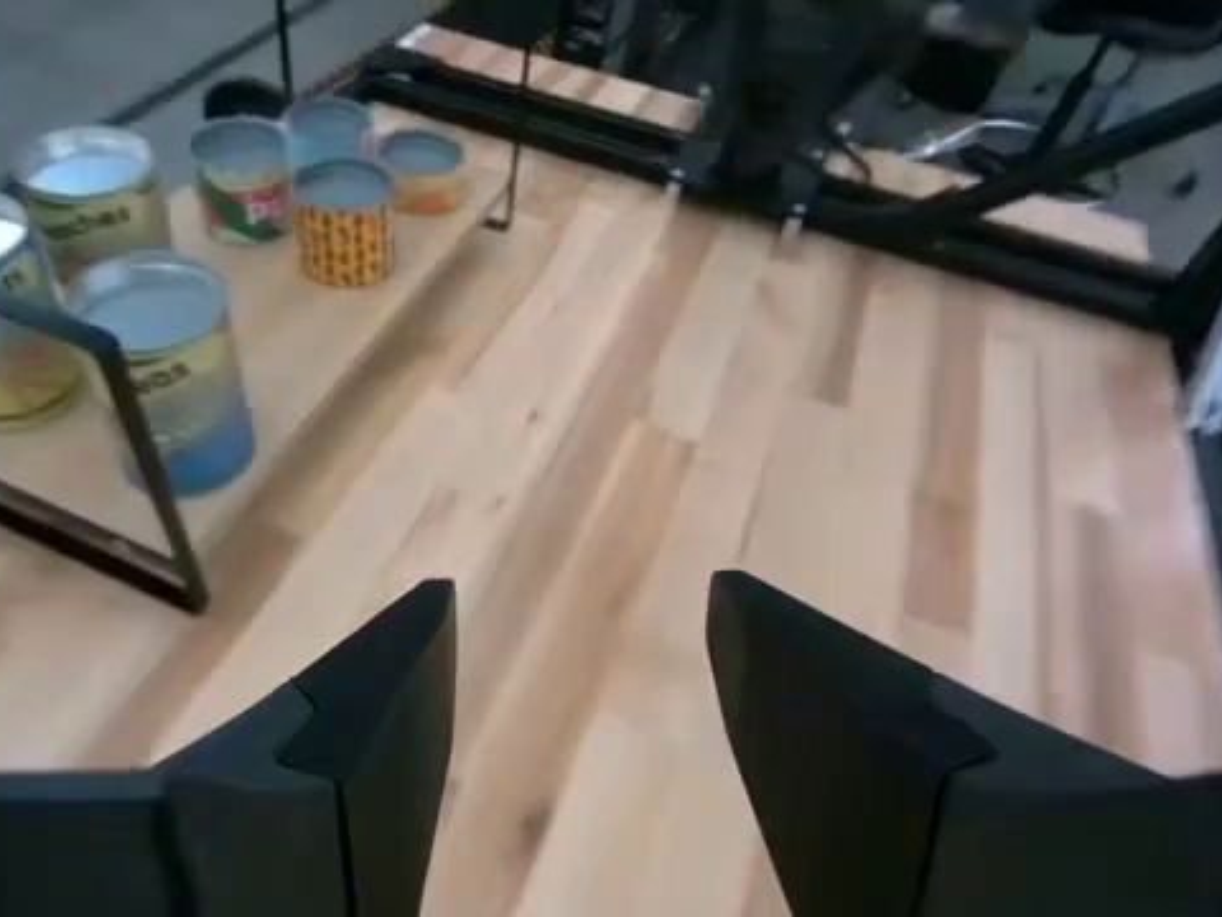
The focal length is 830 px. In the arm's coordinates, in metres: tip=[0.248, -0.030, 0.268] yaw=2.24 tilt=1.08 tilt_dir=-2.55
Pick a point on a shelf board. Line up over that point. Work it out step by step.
Shelf board: pixel (306, 327)
Going straight down, the gripper lands: below the picture
Offset right in the picture ~ -0.100 m
Offset up in the picture ~ 0.343 m
Picture right, in the arm's axes = (cos(yaw), sin(yaw)) = (cos(2.24), sin(2.24)) = (-0.620, 0.784)
Picture up, in the arm's axes = (-sin(yaw), cos(yaw)) = (-0.784, -0.620)
Move = offset right * picture right + offset up * picture up = -0.100 * (-0.620, 0.784) + 0.343 * (-0.784, -0.620) = (-0.207, -0.291) m
Goal = tip + move = (0.248, -0.030) + (-0.207, -0.291) = (0.041, -0.321) m
Length of the move = sqrt((-0.207)**2 + (-0.291)**2) = 0.357 m
Already lined up (within 0.02 m)? 0.357 >= 0.02, so no
